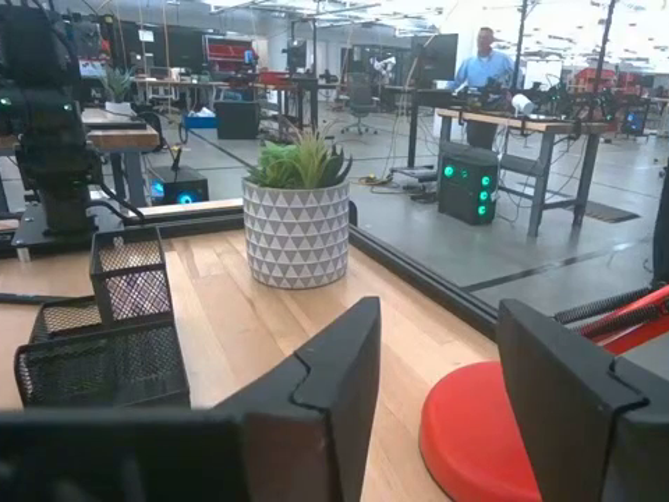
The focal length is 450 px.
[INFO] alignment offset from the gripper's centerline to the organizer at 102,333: 22.9cm left and 11.6cm down.
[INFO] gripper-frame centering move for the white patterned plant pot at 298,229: 13.0cm left and 10.4cm down.
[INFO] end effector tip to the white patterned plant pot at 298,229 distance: 43.3cm.
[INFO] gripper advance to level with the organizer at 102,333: 18.8cm.
